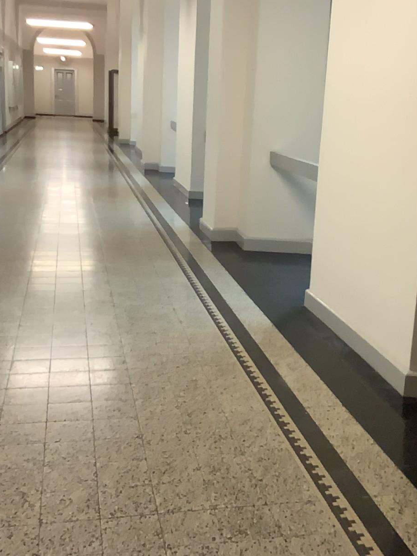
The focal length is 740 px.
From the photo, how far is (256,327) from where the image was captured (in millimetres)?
4657

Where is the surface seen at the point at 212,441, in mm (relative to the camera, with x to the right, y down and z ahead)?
(16, 699, 3171)

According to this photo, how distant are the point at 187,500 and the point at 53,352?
5.53 ft

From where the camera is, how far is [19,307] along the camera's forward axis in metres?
4.91

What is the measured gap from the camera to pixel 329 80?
4.59 m

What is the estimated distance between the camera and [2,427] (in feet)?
10.6

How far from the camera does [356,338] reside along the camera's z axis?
4.42 m

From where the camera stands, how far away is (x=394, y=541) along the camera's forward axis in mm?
2484

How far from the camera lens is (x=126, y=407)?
11.4ft

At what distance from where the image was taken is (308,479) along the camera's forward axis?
288 cm

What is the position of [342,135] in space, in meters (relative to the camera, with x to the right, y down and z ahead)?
(0.83, -0.88, 4.50)

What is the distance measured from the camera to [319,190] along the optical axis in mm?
4754

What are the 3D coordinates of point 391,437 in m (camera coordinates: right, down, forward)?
(0.81, 0.71, 3.25)

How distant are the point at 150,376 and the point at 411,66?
206 centimetres
